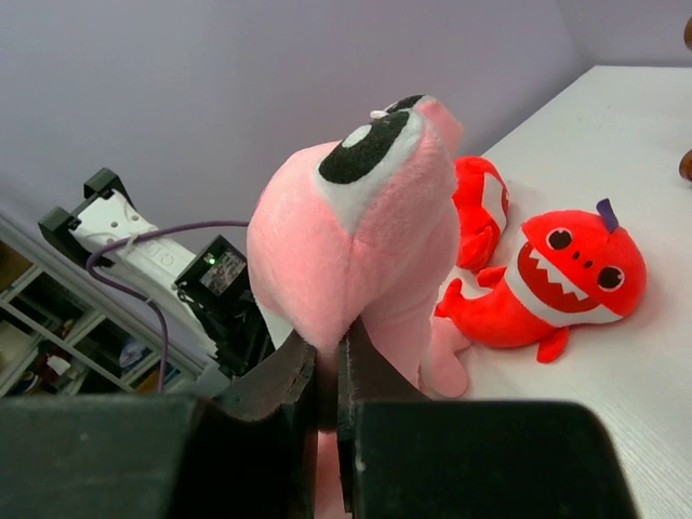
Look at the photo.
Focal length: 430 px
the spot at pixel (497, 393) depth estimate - 449 mm
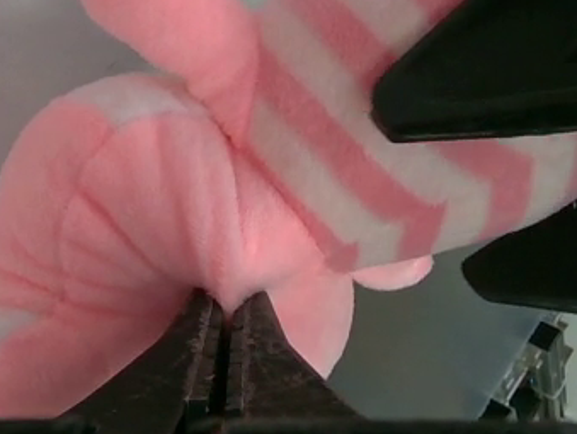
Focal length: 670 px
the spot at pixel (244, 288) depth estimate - 136 mm
